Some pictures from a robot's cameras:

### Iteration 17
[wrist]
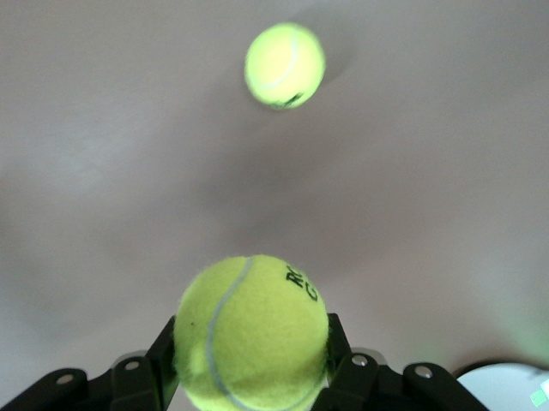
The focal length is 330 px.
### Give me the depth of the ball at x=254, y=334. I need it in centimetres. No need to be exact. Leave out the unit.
12

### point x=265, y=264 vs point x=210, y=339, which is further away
point x=265, y=264

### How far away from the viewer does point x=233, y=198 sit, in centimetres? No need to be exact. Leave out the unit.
40


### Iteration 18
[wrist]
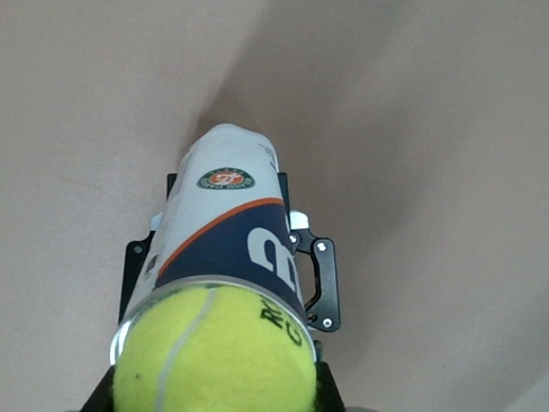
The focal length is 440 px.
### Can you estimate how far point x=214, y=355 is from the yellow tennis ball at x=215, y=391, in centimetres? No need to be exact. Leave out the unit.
1

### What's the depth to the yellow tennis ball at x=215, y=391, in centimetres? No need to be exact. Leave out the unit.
12


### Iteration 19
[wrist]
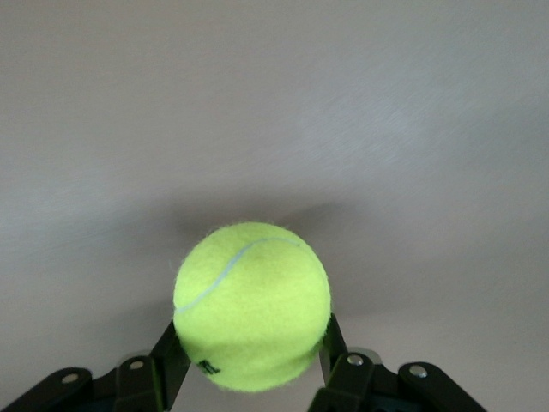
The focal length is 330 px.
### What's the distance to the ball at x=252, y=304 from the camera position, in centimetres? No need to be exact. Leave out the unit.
12

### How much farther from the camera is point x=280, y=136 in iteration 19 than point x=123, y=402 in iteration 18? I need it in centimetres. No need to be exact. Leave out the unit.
6

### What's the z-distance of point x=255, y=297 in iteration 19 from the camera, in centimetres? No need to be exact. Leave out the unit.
12

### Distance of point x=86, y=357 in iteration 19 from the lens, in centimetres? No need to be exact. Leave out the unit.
20

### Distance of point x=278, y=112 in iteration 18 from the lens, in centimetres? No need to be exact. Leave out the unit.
33

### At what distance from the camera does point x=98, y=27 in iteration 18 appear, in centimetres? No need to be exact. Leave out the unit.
29

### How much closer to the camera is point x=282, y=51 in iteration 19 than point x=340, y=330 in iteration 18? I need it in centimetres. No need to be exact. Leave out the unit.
26

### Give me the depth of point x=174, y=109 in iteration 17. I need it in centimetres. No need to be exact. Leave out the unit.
35

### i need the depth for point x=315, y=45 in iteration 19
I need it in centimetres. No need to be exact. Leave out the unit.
18

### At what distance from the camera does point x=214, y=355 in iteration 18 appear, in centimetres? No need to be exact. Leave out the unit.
12

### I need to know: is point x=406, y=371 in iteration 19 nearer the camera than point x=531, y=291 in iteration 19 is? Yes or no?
yes

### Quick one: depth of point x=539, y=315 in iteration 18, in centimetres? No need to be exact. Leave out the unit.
45

